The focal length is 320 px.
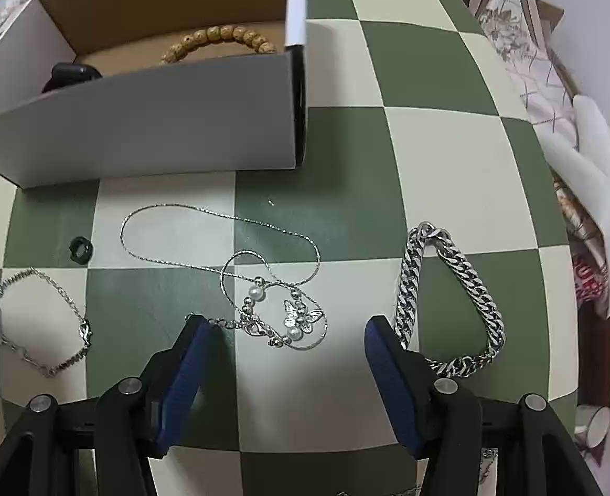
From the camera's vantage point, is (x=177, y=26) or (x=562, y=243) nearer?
(x=562, y=243)

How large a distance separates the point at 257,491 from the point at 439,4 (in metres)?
0.333

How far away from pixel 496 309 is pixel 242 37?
0.202 m

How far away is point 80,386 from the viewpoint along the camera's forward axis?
11.9 centimetres

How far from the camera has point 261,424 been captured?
0.389 ft

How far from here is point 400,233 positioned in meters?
0.139

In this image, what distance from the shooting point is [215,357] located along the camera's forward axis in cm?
12.5

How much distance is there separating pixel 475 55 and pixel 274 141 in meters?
0.168

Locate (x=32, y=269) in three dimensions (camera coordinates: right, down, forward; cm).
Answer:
(-15.0, 1.3, 13.2)

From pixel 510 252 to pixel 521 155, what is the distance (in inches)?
2.45

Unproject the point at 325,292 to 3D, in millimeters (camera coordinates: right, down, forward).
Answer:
(9, 18, 133)

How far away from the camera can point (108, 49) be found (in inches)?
6.76

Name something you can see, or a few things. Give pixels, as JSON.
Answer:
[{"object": "pearl necklace", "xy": [274, 298]}, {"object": "chunky chain", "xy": [452, 298]}]

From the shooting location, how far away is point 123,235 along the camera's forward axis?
0.138 m

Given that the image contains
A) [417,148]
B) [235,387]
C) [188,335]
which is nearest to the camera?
[188,335]

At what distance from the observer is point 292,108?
0.102 meters

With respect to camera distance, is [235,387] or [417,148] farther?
[417,148]

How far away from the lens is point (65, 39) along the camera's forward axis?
15.2 centimetres
